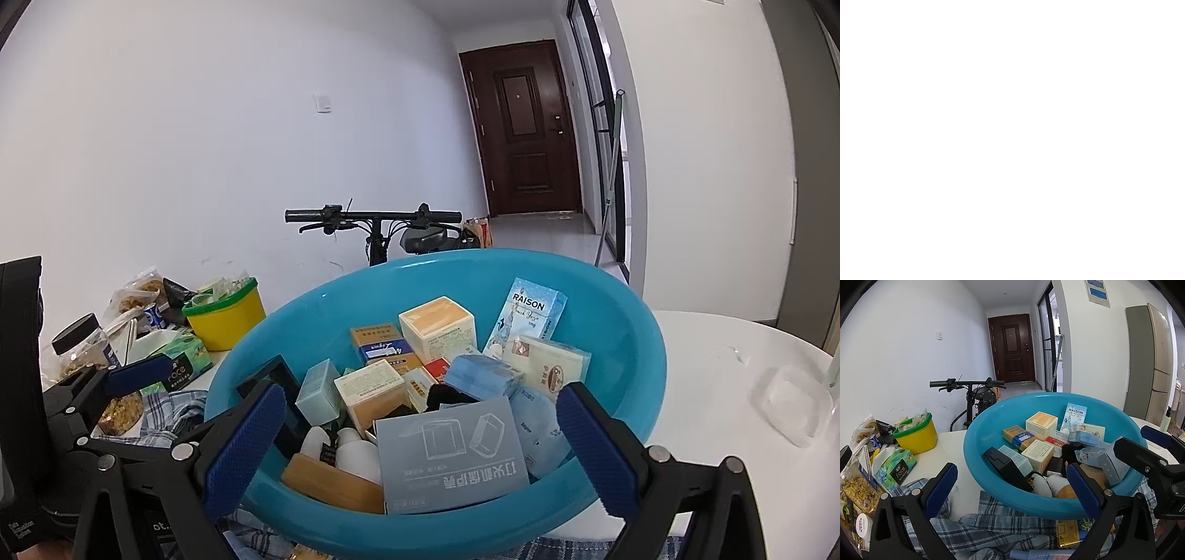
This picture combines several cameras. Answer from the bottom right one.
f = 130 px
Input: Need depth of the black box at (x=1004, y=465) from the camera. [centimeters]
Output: ~15.1 cm
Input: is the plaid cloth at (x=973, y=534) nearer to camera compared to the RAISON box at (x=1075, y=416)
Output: Yes
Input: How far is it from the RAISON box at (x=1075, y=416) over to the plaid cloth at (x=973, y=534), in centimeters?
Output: ~33.8 cm
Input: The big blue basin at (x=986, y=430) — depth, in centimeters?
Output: ~27.0 cm
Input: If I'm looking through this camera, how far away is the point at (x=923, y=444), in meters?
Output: ~0.326 m
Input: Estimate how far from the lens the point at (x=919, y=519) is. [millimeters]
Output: ~40 mm
